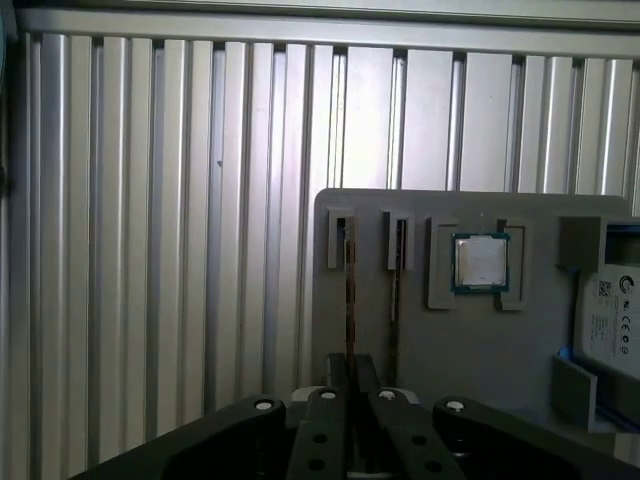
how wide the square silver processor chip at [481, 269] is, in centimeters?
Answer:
around 3.3 centimeters
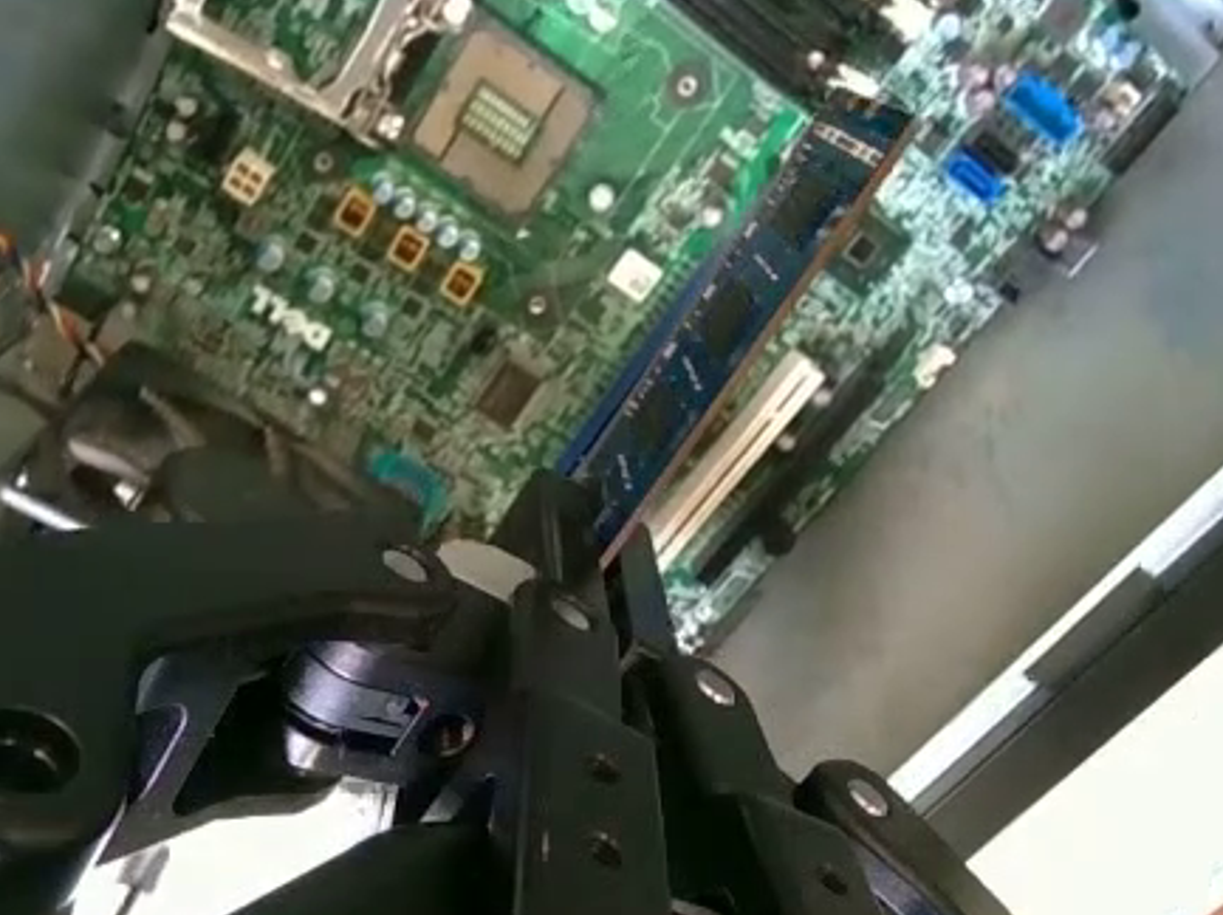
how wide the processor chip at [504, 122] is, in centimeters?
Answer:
around 4.0 centimeters
